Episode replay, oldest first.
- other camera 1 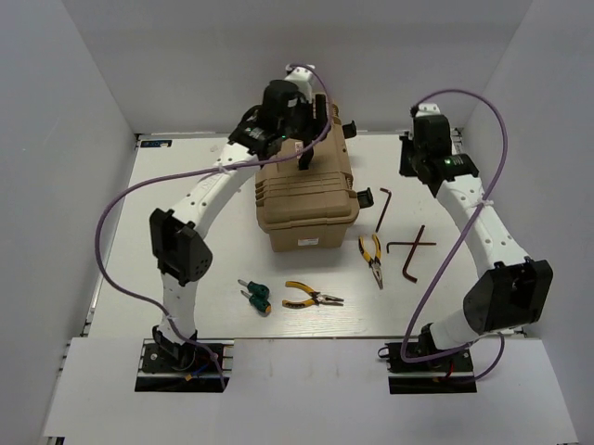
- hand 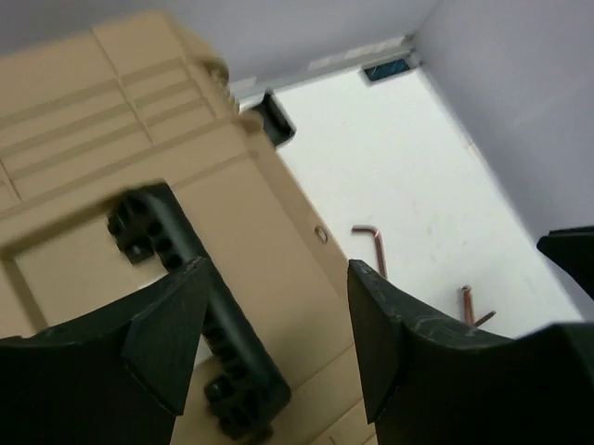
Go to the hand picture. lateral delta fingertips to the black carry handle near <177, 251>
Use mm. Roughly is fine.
left by 49 millimeters
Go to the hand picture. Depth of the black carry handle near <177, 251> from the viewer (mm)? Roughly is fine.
approx. 177 millimeters
